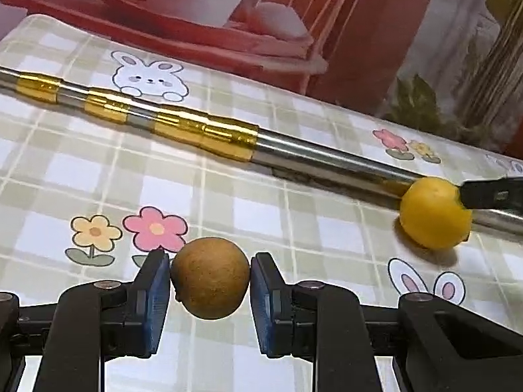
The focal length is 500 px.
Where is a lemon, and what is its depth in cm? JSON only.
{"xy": [435, 221], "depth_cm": 33.7}
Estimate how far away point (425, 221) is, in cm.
34.0
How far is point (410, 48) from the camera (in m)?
0.685
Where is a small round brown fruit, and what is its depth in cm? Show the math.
Position in the image: (210, 269)
Opposite edges: (210, 237), (210, 319)
Span in the image = 319 - 237 = 82 px
Real span ≈ 2.5 cm
Depth = focal length × real span / span in the image = 500 × 2.5 / 82 = 15.2 cm
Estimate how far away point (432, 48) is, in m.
0.685
